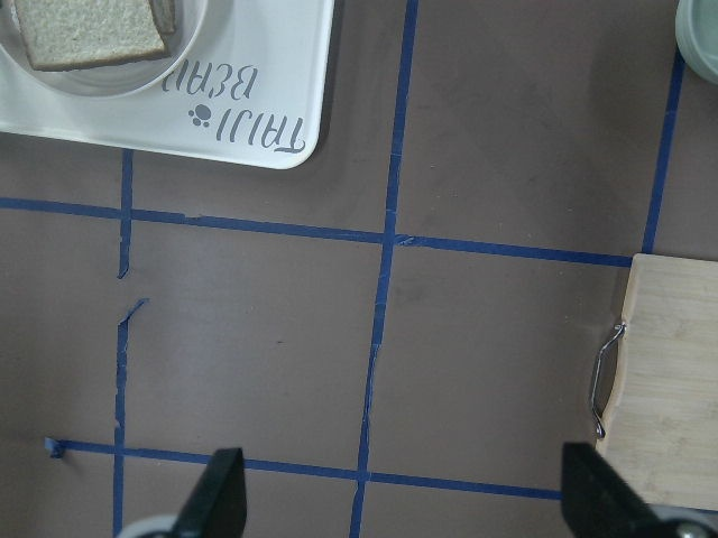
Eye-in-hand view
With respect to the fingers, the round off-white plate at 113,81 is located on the left.
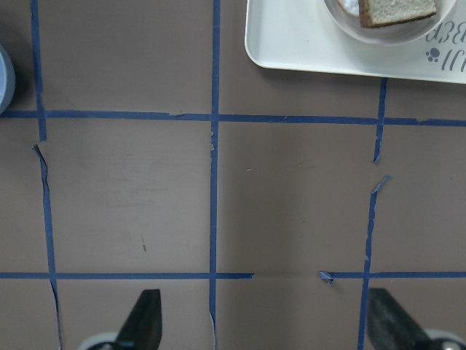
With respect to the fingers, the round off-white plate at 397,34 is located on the right.
